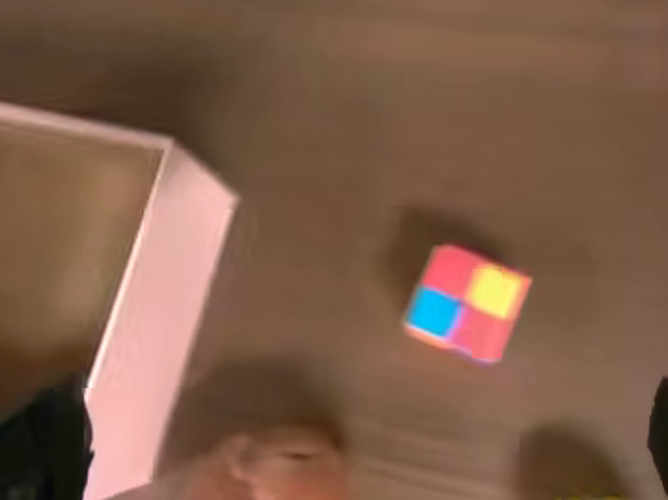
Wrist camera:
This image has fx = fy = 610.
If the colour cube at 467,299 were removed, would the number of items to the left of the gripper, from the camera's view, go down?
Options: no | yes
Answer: no
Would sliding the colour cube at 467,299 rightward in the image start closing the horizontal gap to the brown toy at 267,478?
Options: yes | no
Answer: no
